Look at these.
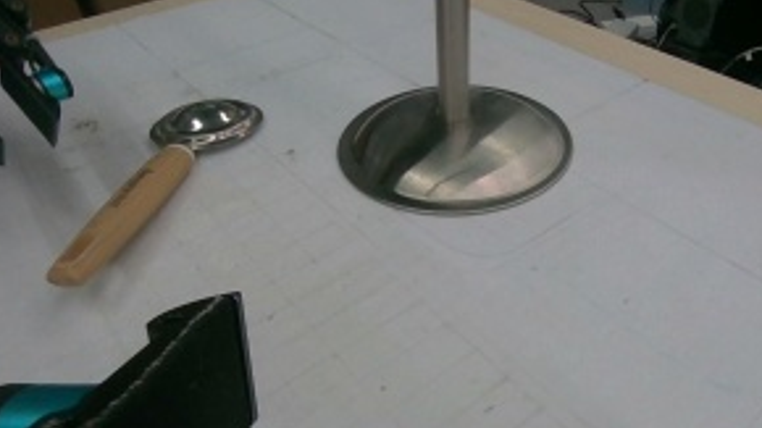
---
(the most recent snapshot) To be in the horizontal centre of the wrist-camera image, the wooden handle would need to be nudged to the right.
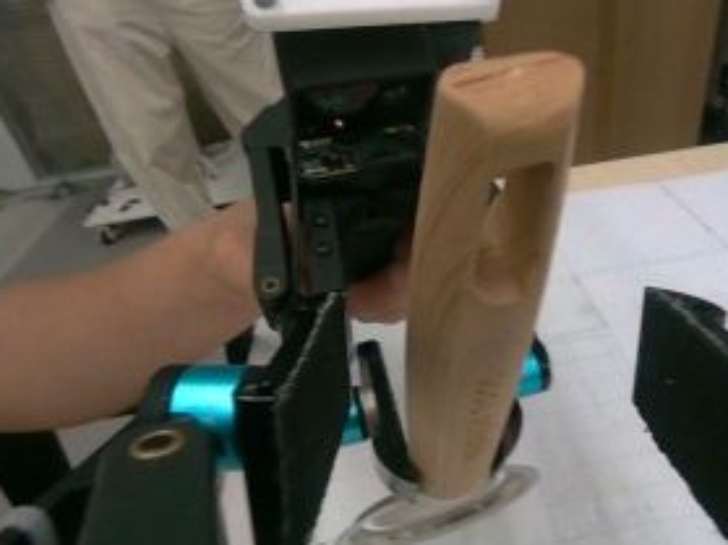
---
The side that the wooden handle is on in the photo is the right.
